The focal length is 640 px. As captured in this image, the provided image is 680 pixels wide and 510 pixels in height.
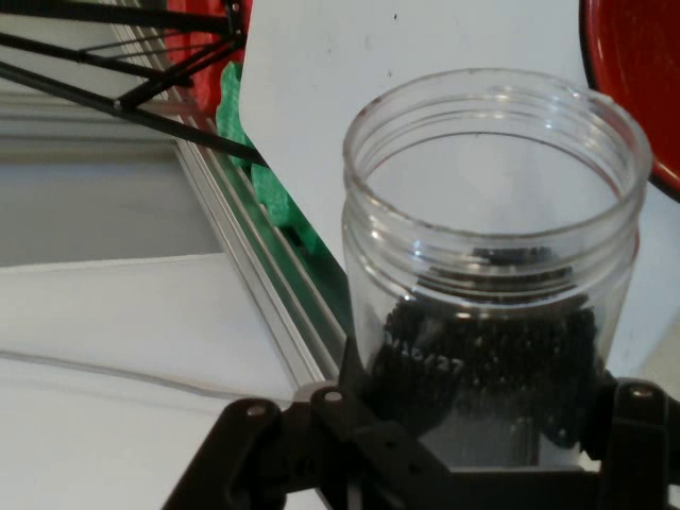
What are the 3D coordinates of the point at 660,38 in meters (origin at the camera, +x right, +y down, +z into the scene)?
(0.109, -0.074, 0.222)

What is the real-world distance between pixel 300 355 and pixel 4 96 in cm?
57.1

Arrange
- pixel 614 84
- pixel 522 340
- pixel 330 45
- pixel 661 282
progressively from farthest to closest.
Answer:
pixel 330 45, pixel 661 282, pixel 614 84, pixel 522 340

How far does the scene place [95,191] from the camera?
87.7cm

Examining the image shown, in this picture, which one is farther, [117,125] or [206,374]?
[117,125]

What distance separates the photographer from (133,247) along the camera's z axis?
80.4 cm

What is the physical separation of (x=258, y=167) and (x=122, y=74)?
0.434 meters

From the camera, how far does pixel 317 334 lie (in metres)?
0.632

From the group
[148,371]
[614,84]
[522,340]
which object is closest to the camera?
[522,340]

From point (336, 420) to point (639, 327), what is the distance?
20.4cm

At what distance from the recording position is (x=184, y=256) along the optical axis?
2.668 ft

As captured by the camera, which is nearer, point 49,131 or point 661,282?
point 661,282

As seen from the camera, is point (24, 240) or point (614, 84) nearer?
point (614, 84)

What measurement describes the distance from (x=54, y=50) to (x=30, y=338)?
1.217ft

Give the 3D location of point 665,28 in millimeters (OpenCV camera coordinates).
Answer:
(111, -78, 222)

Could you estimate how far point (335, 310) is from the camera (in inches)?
26.66

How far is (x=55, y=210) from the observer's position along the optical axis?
821 mm

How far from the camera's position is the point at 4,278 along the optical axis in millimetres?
704

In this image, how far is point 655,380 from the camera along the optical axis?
281mm

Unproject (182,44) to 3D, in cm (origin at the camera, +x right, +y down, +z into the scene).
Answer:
(-25.0, -33.4, 102.3)

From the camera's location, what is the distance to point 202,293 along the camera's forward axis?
766 millimetres

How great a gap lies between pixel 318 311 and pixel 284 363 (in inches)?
2.83

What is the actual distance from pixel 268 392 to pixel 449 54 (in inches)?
16.14
